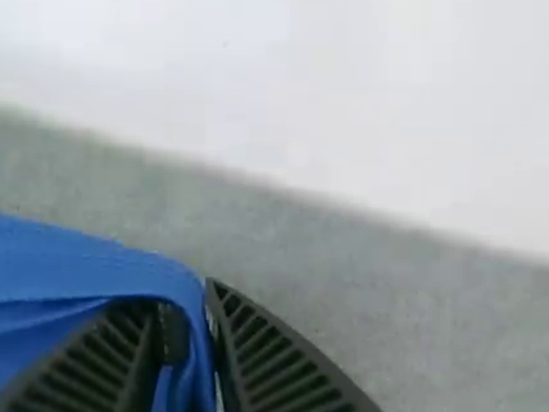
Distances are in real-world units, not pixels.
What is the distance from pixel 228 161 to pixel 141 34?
13.5 cm

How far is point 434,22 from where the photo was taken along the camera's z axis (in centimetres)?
37.3

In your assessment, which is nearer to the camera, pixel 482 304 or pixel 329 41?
pixel 329 41

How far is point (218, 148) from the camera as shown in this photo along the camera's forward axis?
469 mm

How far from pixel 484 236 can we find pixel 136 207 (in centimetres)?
32.2

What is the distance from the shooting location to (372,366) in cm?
43.0

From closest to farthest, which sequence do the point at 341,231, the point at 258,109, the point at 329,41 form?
1. the point at 329,41
2. the point at 258,109
3. the point at 341,231

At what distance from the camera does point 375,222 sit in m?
0.508

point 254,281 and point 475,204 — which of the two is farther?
point 475,204

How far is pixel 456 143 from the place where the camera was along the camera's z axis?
464 mm

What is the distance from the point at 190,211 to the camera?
43.6 centimetres

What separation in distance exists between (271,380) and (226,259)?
331mm

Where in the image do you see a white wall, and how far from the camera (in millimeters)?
(226, 8), 365 millimeters

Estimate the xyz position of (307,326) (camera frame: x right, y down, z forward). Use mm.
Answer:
(23, 87, 425)

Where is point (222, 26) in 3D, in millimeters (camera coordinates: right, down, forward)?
(-34, -118, 375)

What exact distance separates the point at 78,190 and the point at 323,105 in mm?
190

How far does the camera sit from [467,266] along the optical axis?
52.2cm

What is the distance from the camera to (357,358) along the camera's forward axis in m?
0.428
